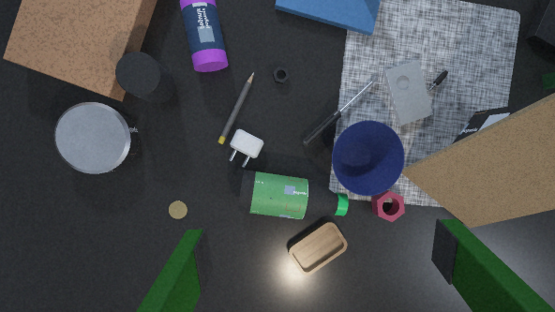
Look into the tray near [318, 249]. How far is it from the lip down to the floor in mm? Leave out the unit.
8
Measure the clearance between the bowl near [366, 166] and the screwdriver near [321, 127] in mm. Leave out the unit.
28
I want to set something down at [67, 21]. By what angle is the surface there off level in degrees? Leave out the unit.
0
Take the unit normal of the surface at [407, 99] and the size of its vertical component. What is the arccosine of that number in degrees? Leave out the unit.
0
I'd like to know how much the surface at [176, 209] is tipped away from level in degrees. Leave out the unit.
0
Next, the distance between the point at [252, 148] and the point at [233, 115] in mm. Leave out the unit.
51
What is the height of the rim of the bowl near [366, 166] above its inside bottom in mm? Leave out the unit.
46
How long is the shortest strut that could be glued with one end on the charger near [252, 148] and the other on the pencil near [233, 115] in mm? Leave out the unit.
9
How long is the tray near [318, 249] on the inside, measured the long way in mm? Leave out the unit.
68
